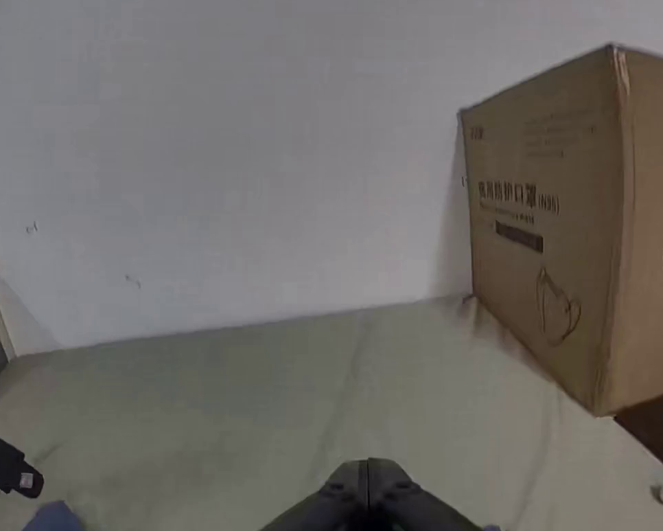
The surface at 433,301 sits 38.7 inches from the camera.
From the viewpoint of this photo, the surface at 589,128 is 16.1 inches away.
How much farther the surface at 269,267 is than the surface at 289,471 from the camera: 22.4 inches.
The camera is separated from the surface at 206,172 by 37.6 inches.
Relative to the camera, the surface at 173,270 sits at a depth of 39.7 inches.
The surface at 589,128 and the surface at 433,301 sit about 25.2 inches from each other.
